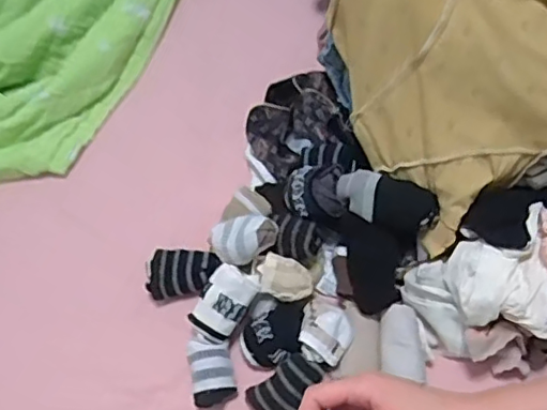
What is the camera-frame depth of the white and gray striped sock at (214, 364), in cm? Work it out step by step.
Edges: (198, 330), (210, 409)
Actual size parallel to the image plane ≈ 9.9 cm
Apparent size = √((210 − 198)² + (409 − 330)²) = 80 px
Focal length ≈ 630 px
Depth = focal length × actual size ÷ apparent size = 630 × 9.9 ÷ 80 = 78.0 cm
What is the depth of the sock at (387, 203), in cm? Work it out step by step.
Edges: (336, 182), (434, 219)
Actual size parallel to the image plane ≈ 12.8 cm
Apparent size = √((434 − 336)² + (219 − 182)²) = 105 px
Depth = focal length × actual size ÷ apparent size = 630 × 12.8 ÷ 105 = 76.8 cm
